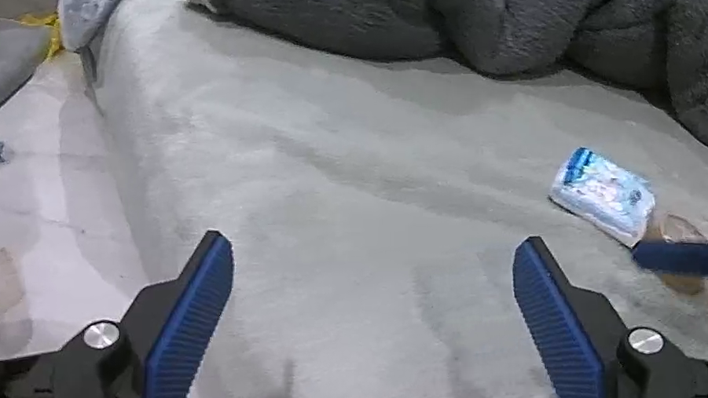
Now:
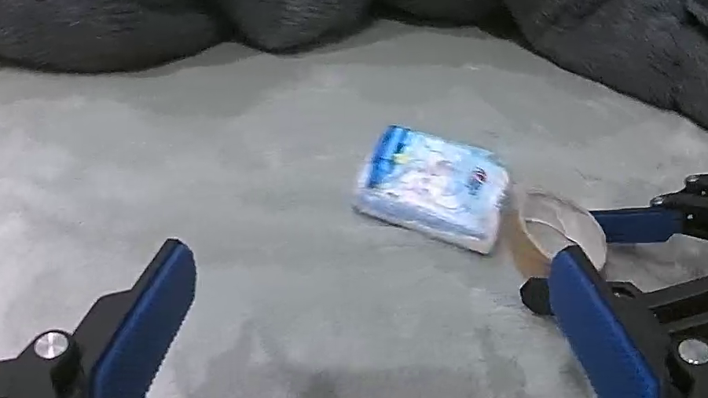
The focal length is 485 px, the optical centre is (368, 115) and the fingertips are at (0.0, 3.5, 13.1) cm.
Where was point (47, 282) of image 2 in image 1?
[299, 201]
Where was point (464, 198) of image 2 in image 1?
[626, 205]
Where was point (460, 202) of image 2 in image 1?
[623, 207]
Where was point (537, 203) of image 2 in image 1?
[671, 223]
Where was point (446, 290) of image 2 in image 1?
[602, 266]
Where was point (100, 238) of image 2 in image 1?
[355, 177]
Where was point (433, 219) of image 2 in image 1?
[603, 215]
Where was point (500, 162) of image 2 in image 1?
[651, 189]
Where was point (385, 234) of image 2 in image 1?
[568, 218]
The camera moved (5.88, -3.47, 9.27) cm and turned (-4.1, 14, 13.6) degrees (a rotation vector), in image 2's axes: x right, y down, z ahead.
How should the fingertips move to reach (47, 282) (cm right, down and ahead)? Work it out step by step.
In image 1: (299, 201)
Lens distortion: too large to triangulate
Estimated depth ≈ 19.1 cm
Right of the camera ≈ -16.0 cm
Down from the camera ≈ 8.3 cm
From the fingertips = (right, down, depth) − fingertips = (-16.0, 8.3, 19.1) − (0.0, 3.5, 13.1) = (-16.0, 4.8, 6.0) cm
Between the fingers? no
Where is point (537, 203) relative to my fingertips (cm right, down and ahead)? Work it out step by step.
In image 1: (671, 223)
Lens distortion: large, but it mostly cancels out here
Corrected for the turn = (671, 223) rotated by (4.1, -14, -13.6) degrees = (535, 125)
Parallax in y = 125 − 203 = -78 px
Pixels from centre = 125 − 115 = 10 px
Depth = (focal length × move down − pixels from centre × move ahead) / parallax = (485 × (-3.47) − 10 × 9.27) / (-78) = (-1682.95 − 92.7) / (-78) = -1775.65 / (-78) = 22.8 cm
Right of the camera ≈ 8.3 cm
Down from the camera ≈ 4.4 cm
From the fingertips = (right, down, depth) − fingertips = (8.3, 4.4, 22.8) − (0.0, 3.5, 13.1) = (8.3, 0.9, 9.7) cm
Between the fingers? no
